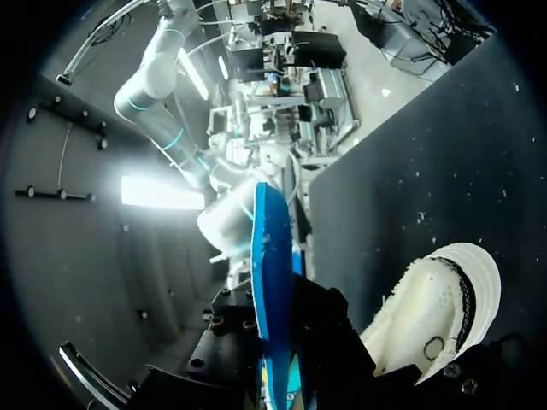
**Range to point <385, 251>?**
Point <385, 251> sits about 19.0cm away.

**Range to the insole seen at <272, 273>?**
The insole seen at <272, 273> sits about 7.0cm away.

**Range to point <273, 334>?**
Point <273, 334> sits about 6.6cm away.

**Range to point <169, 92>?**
Point <169, 92> sits about 34.4cm away.

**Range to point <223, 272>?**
Point <223, 272> sits about 488.6cm away.

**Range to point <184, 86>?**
Point <184, 86> sits about 305.6cm away.

